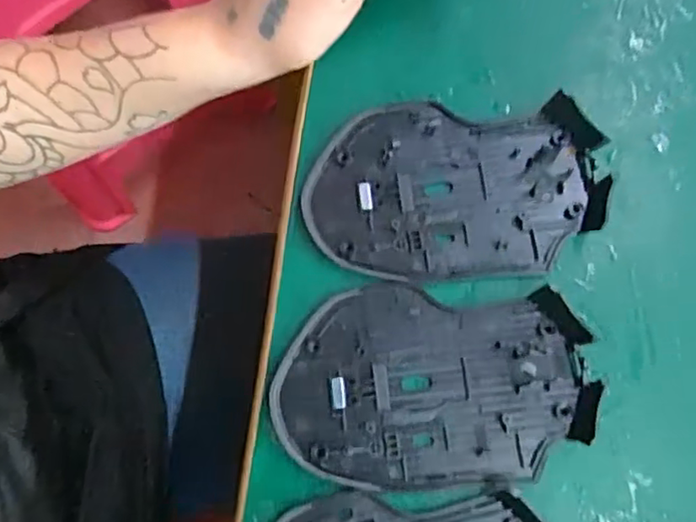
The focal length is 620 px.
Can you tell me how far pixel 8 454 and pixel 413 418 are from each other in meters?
0.202

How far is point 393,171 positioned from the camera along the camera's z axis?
25.3 cm

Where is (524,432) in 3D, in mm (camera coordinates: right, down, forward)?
(65, 63, 227)

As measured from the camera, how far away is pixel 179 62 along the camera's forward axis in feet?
0.891

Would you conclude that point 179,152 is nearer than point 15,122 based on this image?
No

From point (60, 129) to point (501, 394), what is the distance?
236 mm

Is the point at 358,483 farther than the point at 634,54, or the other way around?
the point at 634,54

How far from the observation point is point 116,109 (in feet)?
0.959

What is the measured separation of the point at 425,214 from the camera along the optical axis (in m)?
0.248

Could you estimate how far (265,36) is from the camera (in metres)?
0.254

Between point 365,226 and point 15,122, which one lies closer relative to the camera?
point 365,226

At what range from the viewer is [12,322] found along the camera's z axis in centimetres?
34.9

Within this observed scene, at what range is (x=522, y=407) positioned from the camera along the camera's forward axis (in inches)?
9.04

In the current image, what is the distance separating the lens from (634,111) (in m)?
0.257

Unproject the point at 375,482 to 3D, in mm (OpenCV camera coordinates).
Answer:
(10, 80, 224)

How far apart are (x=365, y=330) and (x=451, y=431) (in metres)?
0.049

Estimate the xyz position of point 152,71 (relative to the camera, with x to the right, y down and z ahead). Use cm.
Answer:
(-8.7, -8.5, 27.6)

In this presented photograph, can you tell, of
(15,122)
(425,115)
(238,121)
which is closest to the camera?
(425,115)

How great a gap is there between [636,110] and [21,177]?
0.295 metres

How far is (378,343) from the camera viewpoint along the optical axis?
0.236 meters

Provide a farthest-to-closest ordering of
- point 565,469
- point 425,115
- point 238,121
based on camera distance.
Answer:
point 238,121, point 425,115, point 565,469

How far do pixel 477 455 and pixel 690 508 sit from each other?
7.8 cm

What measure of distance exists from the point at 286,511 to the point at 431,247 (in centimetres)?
11.3
